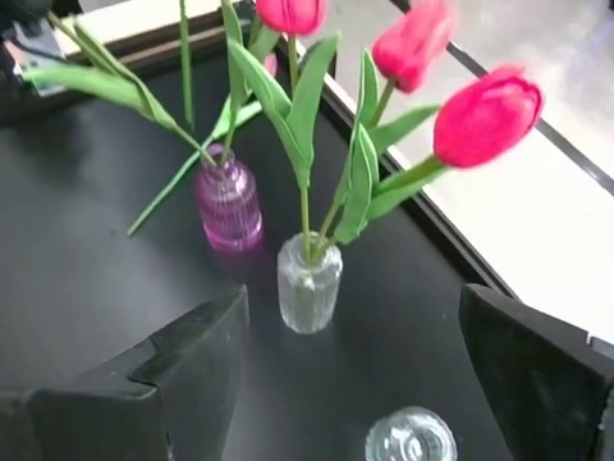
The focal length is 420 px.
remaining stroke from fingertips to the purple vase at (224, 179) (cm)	28.4
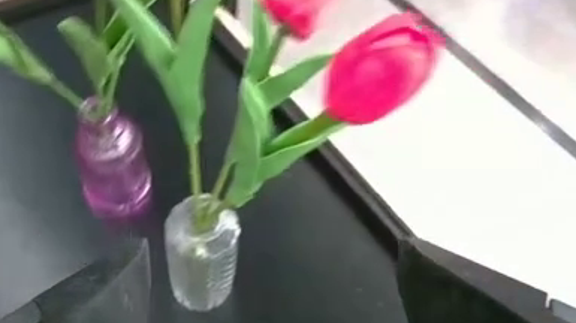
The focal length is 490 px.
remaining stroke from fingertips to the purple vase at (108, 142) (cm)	29.0
